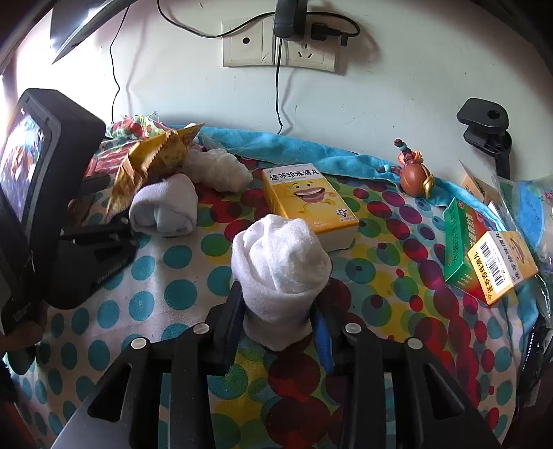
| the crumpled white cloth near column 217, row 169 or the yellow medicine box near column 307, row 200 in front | yellow medicine box |
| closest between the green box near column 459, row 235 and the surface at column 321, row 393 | surface at column 321, row 393 |
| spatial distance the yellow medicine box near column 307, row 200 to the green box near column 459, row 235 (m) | 0.155 |
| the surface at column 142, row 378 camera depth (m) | 0.044 |
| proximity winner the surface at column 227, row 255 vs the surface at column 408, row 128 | surface at column 227, row 255 |
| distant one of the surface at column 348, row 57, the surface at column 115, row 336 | surface at column 348, row 57 |
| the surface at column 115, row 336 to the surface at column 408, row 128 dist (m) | 0.420 |
